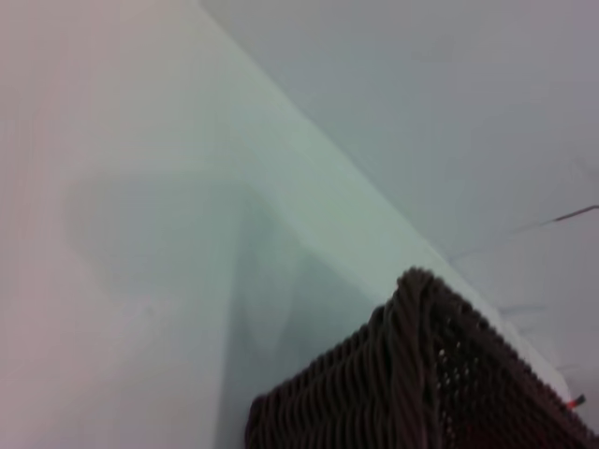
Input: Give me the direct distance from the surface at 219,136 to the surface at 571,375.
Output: 71.5 cm
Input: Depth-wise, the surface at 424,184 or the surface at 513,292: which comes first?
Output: the surface at 424,184
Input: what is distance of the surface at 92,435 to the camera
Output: 19.7 cm
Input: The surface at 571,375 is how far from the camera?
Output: 82.7 cm
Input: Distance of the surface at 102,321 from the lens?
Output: 21.8 cm
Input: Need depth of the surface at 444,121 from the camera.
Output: 44.8 cm
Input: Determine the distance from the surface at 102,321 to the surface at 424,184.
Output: 35.4 cm
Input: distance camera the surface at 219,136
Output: 33.4 cm
